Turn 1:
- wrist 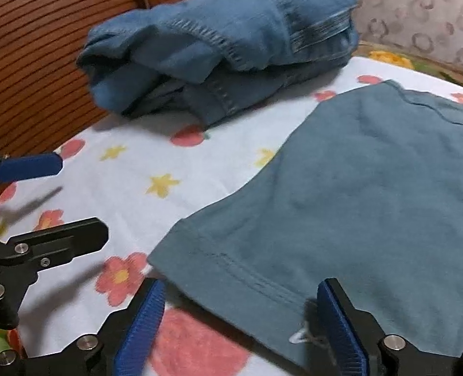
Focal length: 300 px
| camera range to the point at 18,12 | 20.1 inches |
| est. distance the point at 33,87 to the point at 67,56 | 4.9 inches |
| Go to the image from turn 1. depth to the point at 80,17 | 25.5 inches |
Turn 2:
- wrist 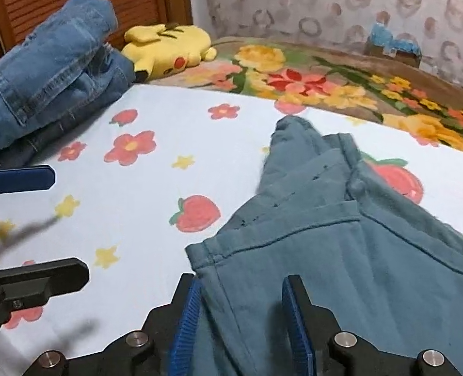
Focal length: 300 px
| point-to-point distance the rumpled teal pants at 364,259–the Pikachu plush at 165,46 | 38.9 inches |
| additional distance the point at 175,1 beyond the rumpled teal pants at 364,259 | 39.4 inches |
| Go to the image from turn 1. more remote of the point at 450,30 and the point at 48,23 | The point at 450,30 |
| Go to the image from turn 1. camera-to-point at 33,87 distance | 25.2 inches |
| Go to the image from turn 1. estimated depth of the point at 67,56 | 26.6 inches |
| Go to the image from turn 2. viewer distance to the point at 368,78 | 39.1 inches |
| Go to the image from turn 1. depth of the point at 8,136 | 25.0 inches |
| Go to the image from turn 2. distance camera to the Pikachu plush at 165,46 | 37.0 inches |
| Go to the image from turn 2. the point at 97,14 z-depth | 11.2 inches |
